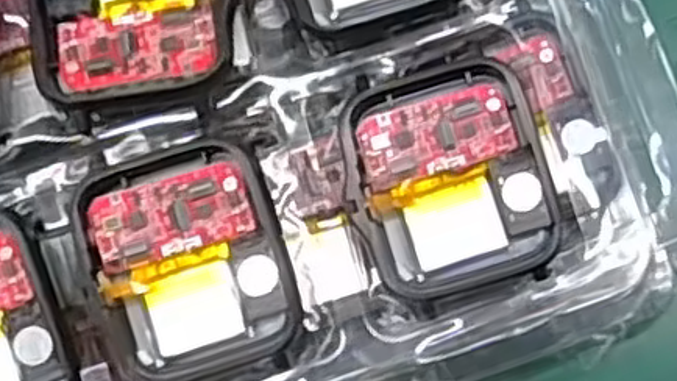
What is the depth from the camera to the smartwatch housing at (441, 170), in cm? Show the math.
Edges: (419, 82), (484, 287)
True size across the line of sight ~ 4.2 cm
Size in pixels = sqrt((484 - 419)**2 + (287 - 82)**2) = 215 px
Focal length ~ 980 px
Distance = focal length * true size / size in pixels = 980 * 4.2 / 215 = 19.1 cm
